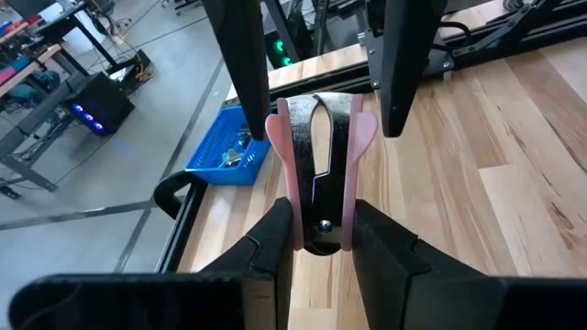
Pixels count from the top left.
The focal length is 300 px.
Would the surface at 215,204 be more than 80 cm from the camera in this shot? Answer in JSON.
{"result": false}
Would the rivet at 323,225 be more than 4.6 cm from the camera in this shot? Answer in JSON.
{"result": true}
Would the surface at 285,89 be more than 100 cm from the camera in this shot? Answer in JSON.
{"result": false}
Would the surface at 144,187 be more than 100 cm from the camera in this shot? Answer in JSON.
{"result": true}
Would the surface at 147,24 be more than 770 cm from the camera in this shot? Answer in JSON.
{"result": false}
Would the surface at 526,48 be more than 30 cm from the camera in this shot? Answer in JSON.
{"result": true}
